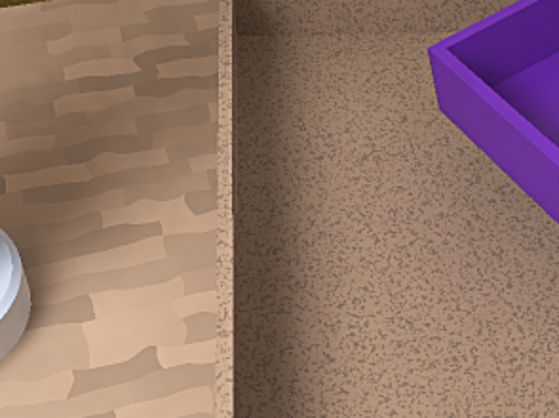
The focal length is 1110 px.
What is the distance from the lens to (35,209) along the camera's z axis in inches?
26.05

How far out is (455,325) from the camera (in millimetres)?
596

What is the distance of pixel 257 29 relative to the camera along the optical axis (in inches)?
29.84

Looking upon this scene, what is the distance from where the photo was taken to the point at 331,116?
27.85 inches

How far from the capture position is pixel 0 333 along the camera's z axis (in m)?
0.576

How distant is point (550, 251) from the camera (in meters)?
0.630

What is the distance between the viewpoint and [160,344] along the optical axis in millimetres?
596

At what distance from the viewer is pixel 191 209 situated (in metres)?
0.660
